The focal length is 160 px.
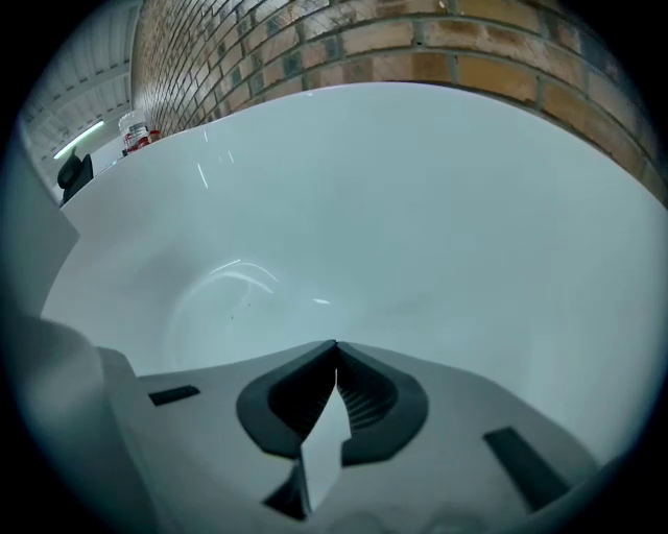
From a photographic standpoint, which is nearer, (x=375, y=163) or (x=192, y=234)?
(x=375, y=163)

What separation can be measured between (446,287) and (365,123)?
23.7cm

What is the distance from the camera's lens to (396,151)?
6.12 inches

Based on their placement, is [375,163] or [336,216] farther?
[336,216]

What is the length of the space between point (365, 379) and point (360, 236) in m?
0.200

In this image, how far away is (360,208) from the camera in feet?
0.720

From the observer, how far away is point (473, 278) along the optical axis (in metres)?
0.162

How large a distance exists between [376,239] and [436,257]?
0.088 metres

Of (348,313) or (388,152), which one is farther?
(348,313)

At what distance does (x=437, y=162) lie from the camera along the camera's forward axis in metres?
0.137

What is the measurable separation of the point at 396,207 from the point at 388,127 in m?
0.097

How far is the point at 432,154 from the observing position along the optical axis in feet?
0.446

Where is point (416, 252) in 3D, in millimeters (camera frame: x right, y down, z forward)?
(111, -13, 201)

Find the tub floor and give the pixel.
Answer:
(239, 302)

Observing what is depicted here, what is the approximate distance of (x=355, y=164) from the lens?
190 mm

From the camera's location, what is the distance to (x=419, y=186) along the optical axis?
16.3 cm

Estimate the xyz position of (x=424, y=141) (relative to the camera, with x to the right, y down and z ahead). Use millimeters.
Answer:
(96, -131, 133)

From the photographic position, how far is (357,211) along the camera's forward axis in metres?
0.225
